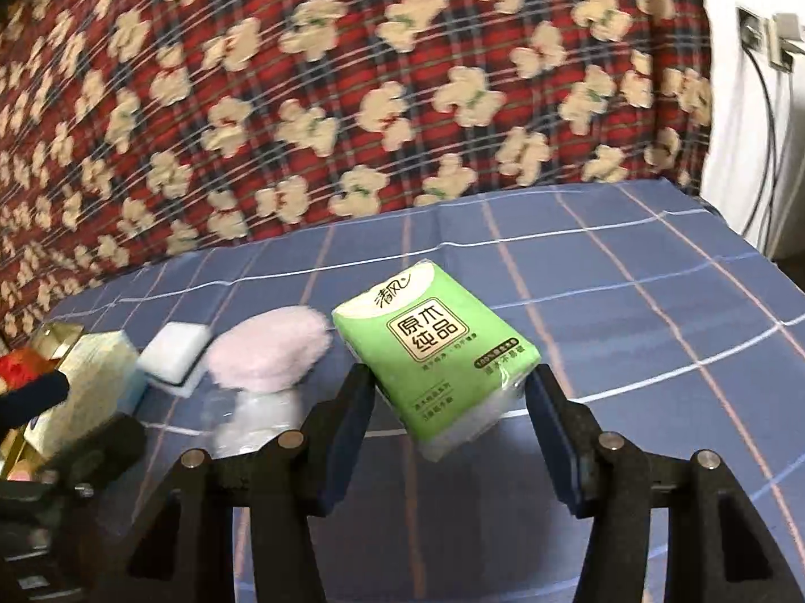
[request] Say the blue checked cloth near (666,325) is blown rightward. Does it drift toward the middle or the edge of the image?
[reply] The edge
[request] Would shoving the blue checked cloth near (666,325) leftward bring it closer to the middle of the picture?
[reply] Yes
